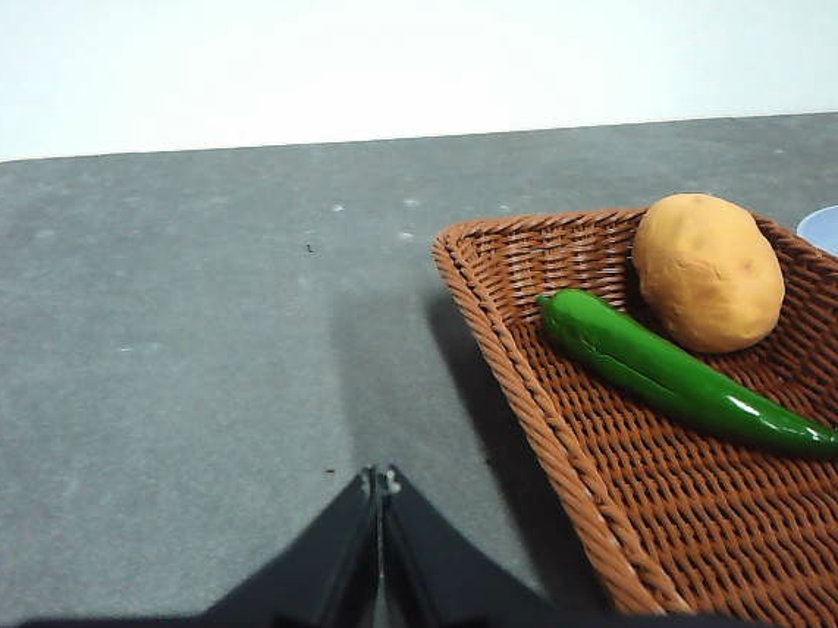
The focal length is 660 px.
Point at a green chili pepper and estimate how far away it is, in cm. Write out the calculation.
Pixel: (637, 360)
Edges: (667, 414), (697, 359)
Size in pixels = √((697 − 667)² + (414 − 359)²) = 63 px
Actual size ≈ 2.8 cm
Distance from the camera = focal length × actual size ÷ size in pixels = 660 × 2.8 ÷ 63 = 29.3 cm
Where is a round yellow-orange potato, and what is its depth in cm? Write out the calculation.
Pixel: (706, 263)
Edges: (661, 200), (753, 343)
Size in pixels = √((753 − 661)² + (343 − 200)²) = 170 px
Actual size ≈ 9.1 cm
Distance from the camera = focal length × actual size ÷ size in pixels = 660 × 9.1 ÷ 170 = 35.3 cm
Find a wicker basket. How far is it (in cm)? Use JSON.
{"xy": [693, 521], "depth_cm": 26.0}
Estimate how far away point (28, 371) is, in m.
0.38
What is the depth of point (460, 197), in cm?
59.5
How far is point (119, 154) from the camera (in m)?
0.72
